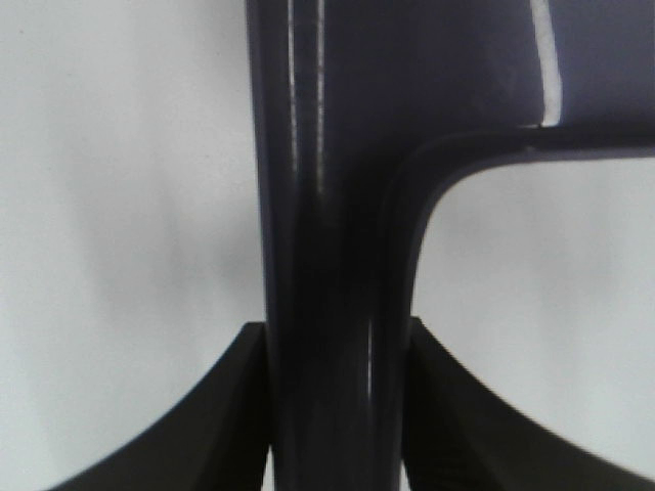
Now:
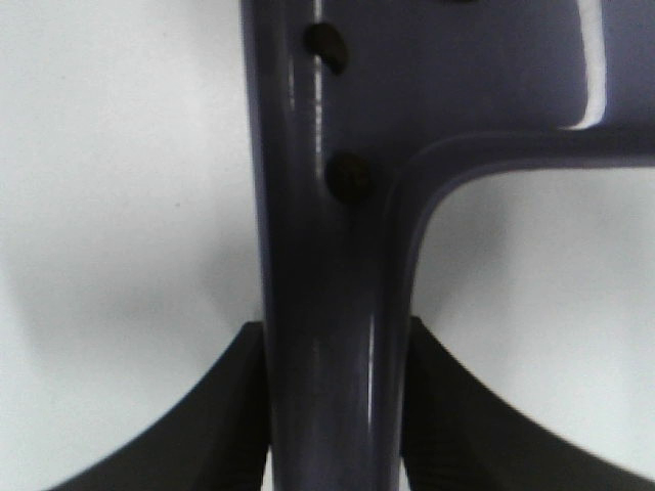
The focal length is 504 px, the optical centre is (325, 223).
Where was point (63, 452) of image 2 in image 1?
hidden
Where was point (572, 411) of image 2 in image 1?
[549, 389]
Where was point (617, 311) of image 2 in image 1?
[574, 310]
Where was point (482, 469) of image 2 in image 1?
on the gripper
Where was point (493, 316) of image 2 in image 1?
[488, 315]
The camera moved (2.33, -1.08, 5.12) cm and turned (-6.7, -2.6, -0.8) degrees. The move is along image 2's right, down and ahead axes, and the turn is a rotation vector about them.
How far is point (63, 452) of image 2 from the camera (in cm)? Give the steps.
Match in image 1: hidden, so can't triangulate
Depth by eye ≈ 14.5 cm
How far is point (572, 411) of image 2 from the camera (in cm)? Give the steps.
Match in image 1: (549, 389)
Lens distortion: small
Without the rotation = (549, 389) rotated by (6.7, 2.6, 0.8) degrees = (567, 332)
Shift in y = 332 - 411 = -79 px
Pixels from centre = 332 - 223 = 109 px
Depth = (focal length × move down - pixels from centre × move ahead) / shift = (504 × (-1.08) - 109 × 5.12) / (-79) = (-544.32 - 558.08) / (-79) = -1102.4 / (-79) = 14.0 cm
